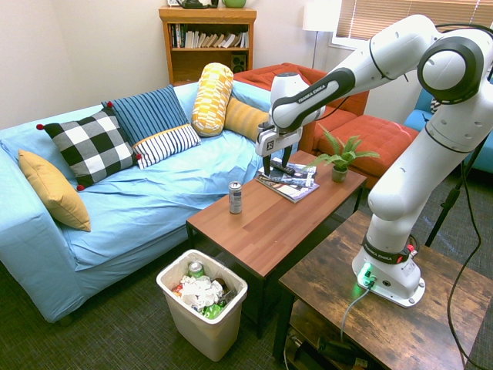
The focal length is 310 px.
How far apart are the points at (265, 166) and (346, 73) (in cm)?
44.7
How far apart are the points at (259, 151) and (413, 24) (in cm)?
52.7
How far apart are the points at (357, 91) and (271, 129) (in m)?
0.317
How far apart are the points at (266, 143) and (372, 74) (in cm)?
38.3
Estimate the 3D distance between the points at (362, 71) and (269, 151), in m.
0.395
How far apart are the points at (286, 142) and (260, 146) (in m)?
0.116
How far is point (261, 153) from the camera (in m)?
0.992
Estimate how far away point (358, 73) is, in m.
0.705
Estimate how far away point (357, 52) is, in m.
0.708
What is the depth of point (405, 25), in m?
0.623
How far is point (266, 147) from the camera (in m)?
0.996
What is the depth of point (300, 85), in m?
0.893
